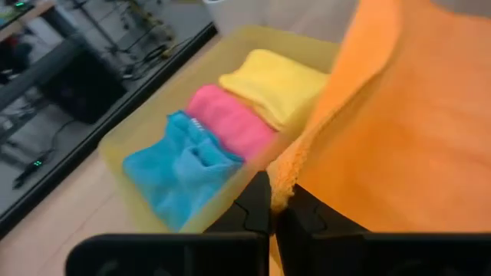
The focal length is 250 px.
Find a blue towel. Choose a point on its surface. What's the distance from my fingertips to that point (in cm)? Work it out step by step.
Where the fingertips would meet: pixel (270, 183), depth: about 11.0 cm
Blue towel: pixel (179, 171), depth: about 24.7 cm
Ahead = object depth - fingertip depth = 24.7 - 11.0 = 13.7 cm
Right of the fingertips: about -7.7 cm
Down from the fingertips: about 1.2 cm
Straight-line distance = sqrt(ahead^2 + right^2 + down^2) = sqrt(13.7^2 + (-7.7)^2 + 1.2^2) = 15.8 cm
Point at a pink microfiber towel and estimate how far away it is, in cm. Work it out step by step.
Position in the image: (244, 133)
Edge pixels: (216, 135), (243, 105)
Span in pixels = sqrt((243 - 216)^2 + (135 - 105)^2) = 40 px
Actual span: about 4.5 cm
Distance = focal length * actual span / span in pixels = 250 * 4.5 / 40 = 28.1 cm
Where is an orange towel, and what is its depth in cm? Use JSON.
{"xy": [387, 156], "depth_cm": 20.4}
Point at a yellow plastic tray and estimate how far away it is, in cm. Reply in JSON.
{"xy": [139, 131], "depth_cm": 34.2}
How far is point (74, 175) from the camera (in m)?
0.385
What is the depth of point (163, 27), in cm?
311.6
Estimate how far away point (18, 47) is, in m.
2.086
